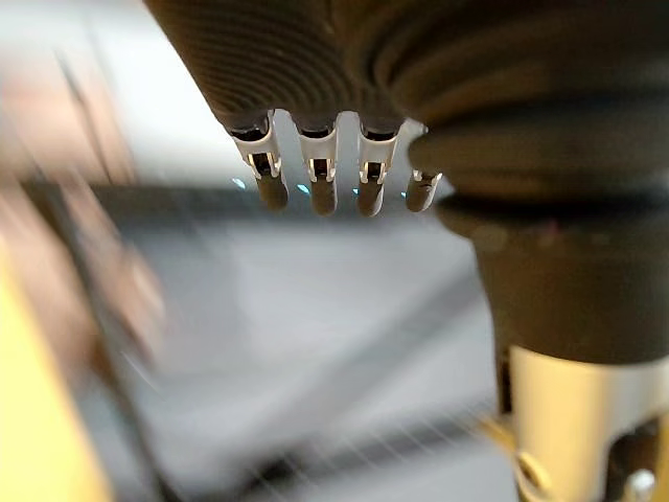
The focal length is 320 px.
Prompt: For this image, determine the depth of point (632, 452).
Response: From the viewpoint of this photo, point (632, 452) is 71 mm away.

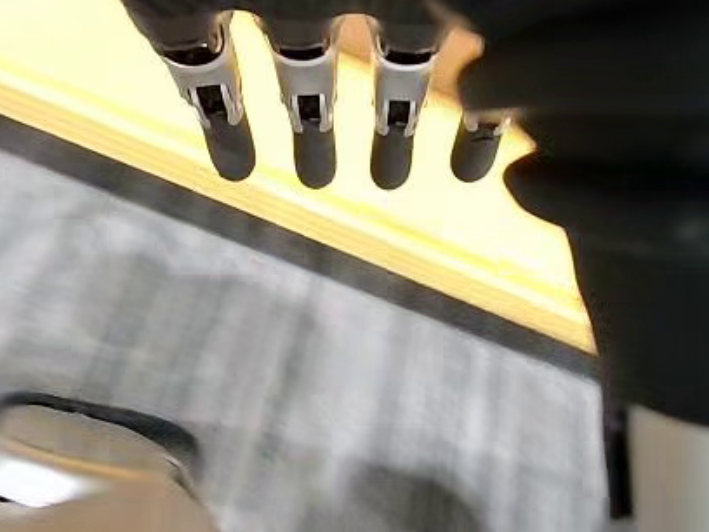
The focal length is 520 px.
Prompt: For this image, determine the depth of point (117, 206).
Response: From the viewpoint of this photo, point (117, 206) is 530 mm away.

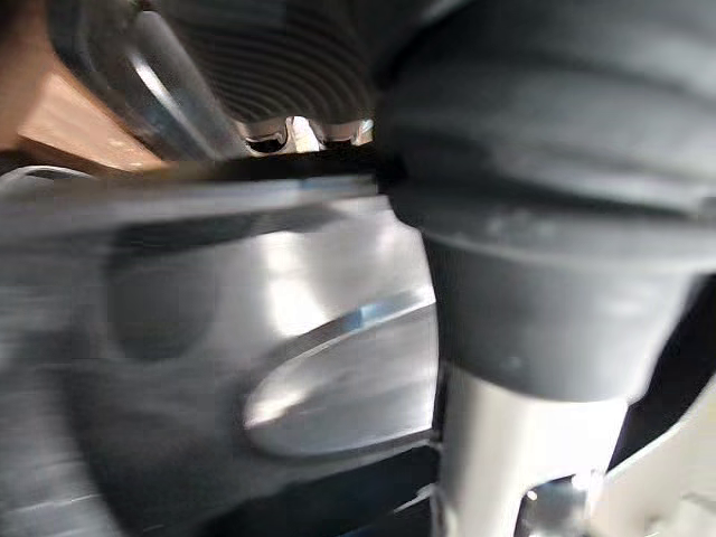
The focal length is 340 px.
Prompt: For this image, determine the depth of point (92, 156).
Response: From the viewpoint of this photo, point (92, 156) is 270 mm away.

